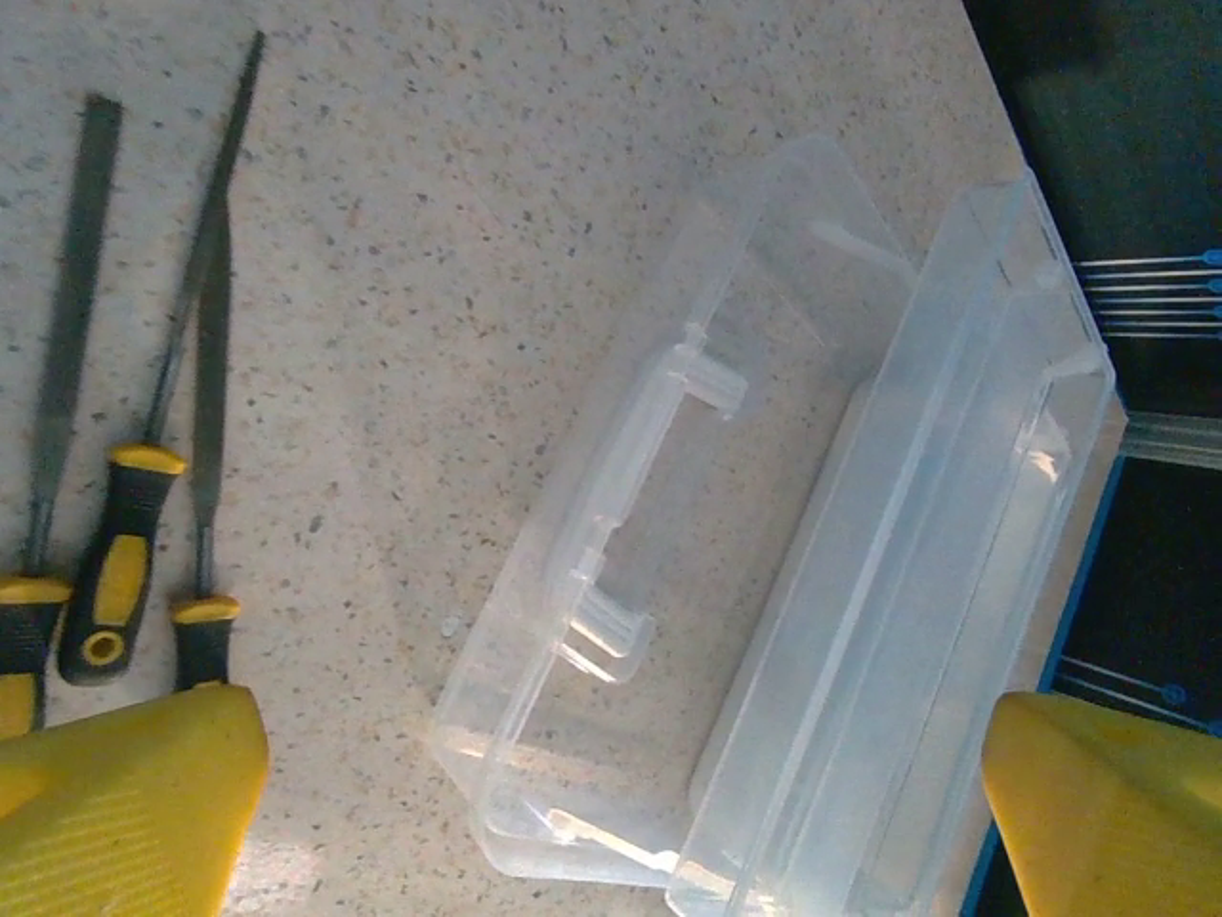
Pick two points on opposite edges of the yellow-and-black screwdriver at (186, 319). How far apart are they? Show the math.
Real span ≈ 16.6 cm
Opposite edges: (84, 682), (261, 57)
Apparent span = √((261 - 84)² + (682 - 57)²) = 650 px
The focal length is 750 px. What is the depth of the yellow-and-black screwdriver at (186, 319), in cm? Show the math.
Depth = focal length × real span / apparent span = 750 × 16.6 / 650 = 19.2 cm
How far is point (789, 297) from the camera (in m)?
0.359
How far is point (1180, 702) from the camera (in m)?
0.686
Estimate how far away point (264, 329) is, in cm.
20.8
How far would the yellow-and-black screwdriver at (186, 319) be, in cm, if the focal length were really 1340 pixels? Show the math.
Depth = focal length × real span / apparent span = 1340 × 16.6 / 650 = 34.2 cm
